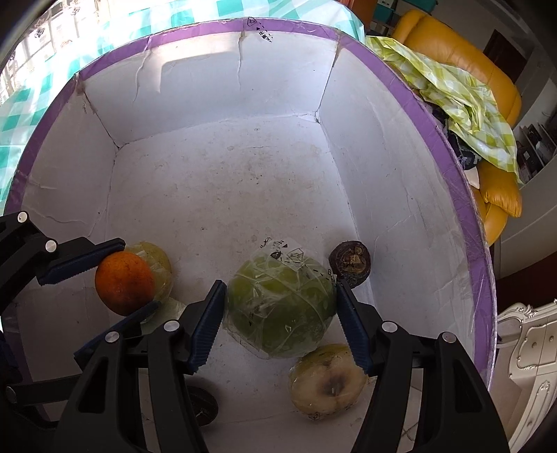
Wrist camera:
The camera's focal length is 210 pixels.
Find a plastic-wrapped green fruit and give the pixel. x=280, y=310
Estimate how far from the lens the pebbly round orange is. 8.7 centimetres
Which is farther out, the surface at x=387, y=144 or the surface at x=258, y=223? the surface at x=258, y=223
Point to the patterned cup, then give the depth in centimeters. This photo doesn't show any patterned cup.
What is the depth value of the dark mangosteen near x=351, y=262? 15.9 centimetres
